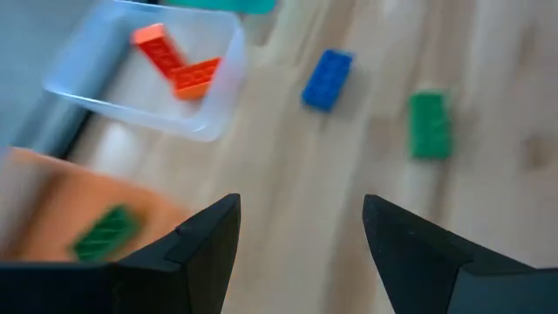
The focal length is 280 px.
**On which side should I place a label so it sits over the orange block near (x=152, y=39), right or left?**
left

**Which way should the wrist shift in the image, right or left, to go from hovering above the orange block near (x=152, y=39) to hovering above the green block near (x=431, y=126)?**
right

**Suppose a light puff of air blows the green block near (x=431, y=126) slightly toward the camera's right. Do the green block near (x=431, y=126) and the small blue studded plastic brick near (x=323, y=91) end up closer together or further apart?**
further apart

